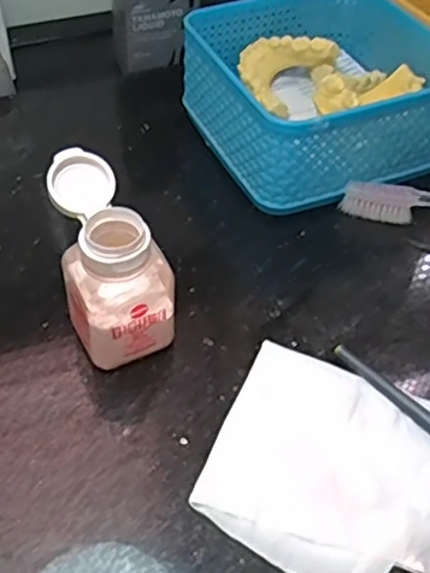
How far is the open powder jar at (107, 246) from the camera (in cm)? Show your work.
Edges: (76, 146), (115, 368)
Physical size ≈ 10.2 cm
Size in pixels = √((115 - 76)² + (368 - 146)²) = 225 px
Focal length ≈ 670 px
Depth = focal length × physical size / size in pixels = 670 × 10.2 / 225 = 30.4 cm
